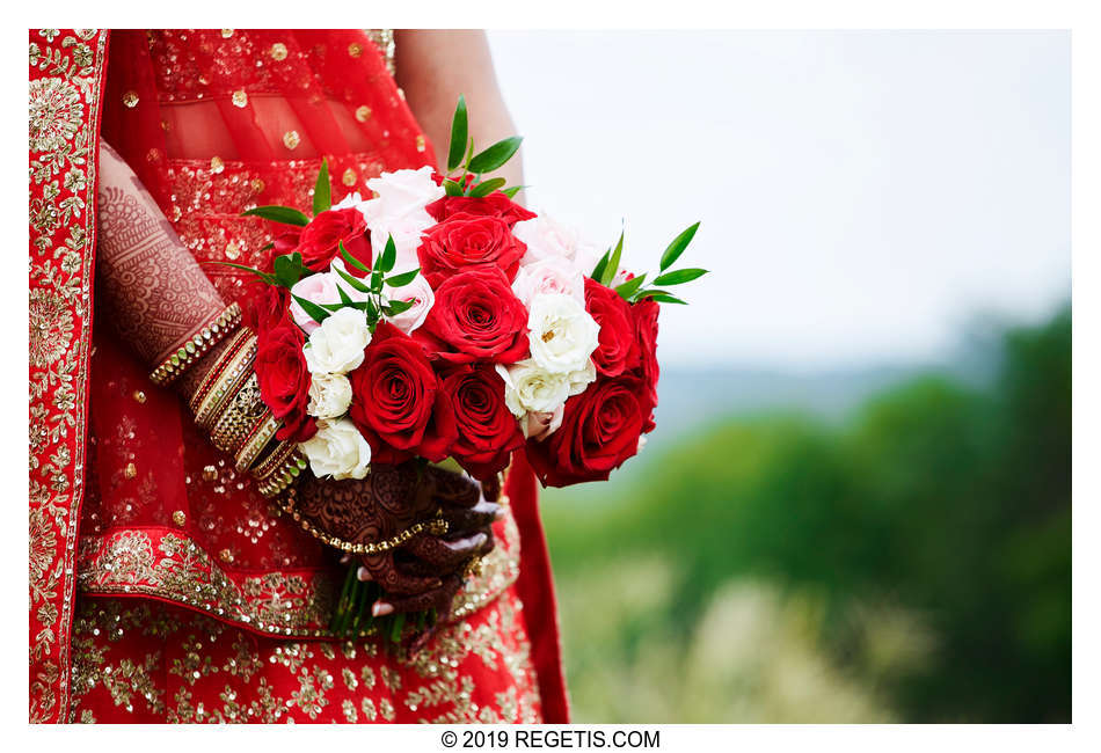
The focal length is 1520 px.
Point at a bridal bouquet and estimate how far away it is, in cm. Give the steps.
Pixel: (456, 327)
Edges: (257, 299), (654, 358)
Size in the image = √((654 − 257)² + (358 − 299)²) = 401 px
Physical size ≈ 23.0 cm
Distance from the camera = focal length × physical size / size in the image = 1520 × 23.0 / 401 = 87.2 cm
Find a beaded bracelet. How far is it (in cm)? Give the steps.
Pixel: (227, 384)
Edges: (201, 425), (255, 336)
Size in the image = √((255 − 201)² + (425 − 336)²) = 104 px
Physical size ≈ 6.2 cm
Distance from the camera = focal length × physical size / size in the image = 1520 × 6.2 / 104 = 90.6 cm
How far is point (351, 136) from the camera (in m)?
1.02
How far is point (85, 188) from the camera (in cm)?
90.2
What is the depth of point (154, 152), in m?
0.95
